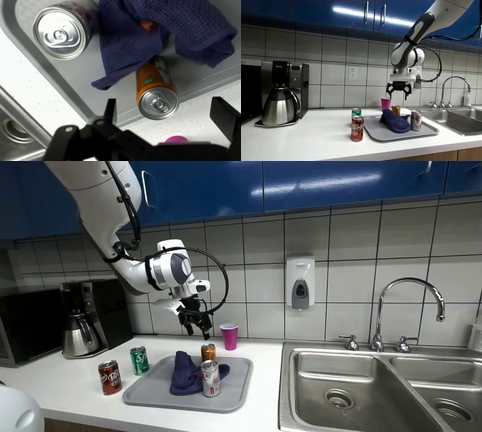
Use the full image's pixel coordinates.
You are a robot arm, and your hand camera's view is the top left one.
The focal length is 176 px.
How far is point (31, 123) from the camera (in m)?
0.395
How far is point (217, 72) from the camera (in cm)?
32.1
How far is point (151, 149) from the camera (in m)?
0.081
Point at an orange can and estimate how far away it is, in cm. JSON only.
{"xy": [153, 77], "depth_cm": 23.5}
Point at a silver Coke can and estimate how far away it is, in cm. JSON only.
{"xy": [59, 34], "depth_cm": 18.1}
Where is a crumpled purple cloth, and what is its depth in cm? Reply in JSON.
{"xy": [129, 43], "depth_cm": 28.7}
